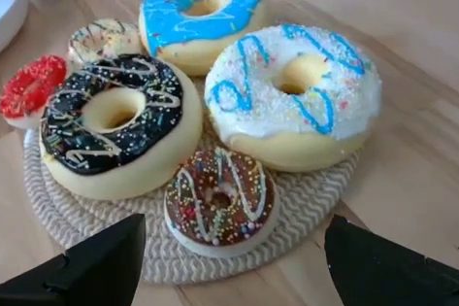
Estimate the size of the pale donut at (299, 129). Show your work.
Actual size: about 7.8 cm
Edges: (217, 58), (369, 132)
Size in the image = sqrt((369 - 217)^2 + (132 - 58)^2) = 169 px
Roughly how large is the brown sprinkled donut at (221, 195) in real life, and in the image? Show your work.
Actual size: about 4.4 cm
Edges: (187, 248), (257, 161)
Size in the image = sqrt((257 - 187)^2 + (248 - 161)^2) = 112 px
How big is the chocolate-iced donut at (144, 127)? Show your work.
Actual size: about 7.4 cm
Edges: (41, 126), (201, 126)
Size in the image = 201 - 41 = 160 px
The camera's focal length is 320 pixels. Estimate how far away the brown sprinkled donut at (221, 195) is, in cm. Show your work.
Depth = focal length * actual size / size in the image = 320 * 4.4 / 112 = 12.6 cm
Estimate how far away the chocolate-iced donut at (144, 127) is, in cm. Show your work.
Depth = focal length * actual size / size in the image = 320 * 7.4 / 160 = 14.8 cm
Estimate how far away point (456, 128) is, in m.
0.16
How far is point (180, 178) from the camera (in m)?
0.13
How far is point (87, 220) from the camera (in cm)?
14.9
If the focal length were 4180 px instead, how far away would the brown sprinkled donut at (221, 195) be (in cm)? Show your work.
Depth = focal length * actual size / size in the image = 4180 * 4.4 / 112 = 164.2 cm
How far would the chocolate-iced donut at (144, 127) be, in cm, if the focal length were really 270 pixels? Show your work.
Depth = focal length * actual size / size in the image = 270 * 7.4 / 160 = 12.5 cm
